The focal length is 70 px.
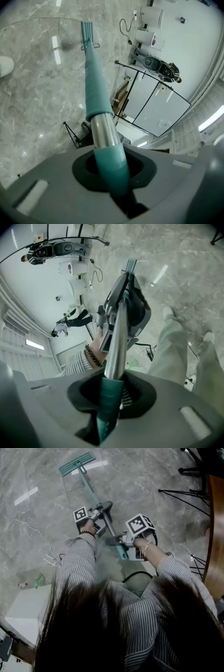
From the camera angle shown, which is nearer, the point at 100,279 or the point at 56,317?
the point at 100,279

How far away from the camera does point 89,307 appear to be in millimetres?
2307

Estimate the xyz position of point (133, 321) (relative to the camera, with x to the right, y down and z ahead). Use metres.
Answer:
(0.044, -0.030, 0.128)

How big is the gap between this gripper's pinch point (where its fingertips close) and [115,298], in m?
0.133

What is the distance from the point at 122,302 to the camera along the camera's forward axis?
117 mm

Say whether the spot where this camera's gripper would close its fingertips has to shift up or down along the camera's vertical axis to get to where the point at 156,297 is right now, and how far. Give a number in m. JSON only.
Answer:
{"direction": "up", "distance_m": 0.396}

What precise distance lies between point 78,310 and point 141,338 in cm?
295.6

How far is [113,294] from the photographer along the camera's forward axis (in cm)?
12.2

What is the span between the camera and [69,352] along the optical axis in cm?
353.1

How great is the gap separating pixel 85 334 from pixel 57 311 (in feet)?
6.559

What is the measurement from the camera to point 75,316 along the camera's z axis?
3229 millimetres

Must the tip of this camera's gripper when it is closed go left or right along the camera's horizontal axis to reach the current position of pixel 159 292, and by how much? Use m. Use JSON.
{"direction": "right", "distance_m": 0.413}

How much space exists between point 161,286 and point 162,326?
0.363 metres

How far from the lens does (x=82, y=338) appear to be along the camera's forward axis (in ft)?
12.640

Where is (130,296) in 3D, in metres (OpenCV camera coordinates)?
(0.039, -0.084, 0.127)

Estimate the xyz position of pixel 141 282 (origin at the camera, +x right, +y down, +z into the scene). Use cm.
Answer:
(29.5, -52.7, 51.4)

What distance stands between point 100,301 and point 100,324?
4.942 ft

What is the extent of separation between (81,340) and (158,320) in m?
4.040

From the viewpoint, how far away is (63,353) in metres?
3.399

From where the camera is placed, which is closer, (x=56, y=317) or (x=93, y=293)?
(x=93, y=293)

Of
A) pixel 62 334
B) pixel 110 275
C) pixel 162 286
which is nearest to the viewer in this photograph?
pixel 162 286

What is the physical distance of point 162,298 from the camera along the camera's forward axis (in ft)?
1.436

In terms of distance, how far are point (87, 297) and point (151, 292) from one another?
2134 mm

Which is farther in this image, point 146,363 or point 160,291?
point 146,363

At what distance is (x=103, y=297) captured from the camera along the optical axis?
122.4 cm

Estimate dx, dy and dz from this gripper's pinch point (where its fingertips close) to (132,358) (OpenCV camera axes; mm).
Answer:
(395, 372, 1095)

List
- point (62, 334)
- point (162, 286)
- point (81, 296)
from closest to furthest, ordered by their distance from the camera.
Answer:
1. point (162, 286)
2. point (81, 296)
3. point (62, 334)
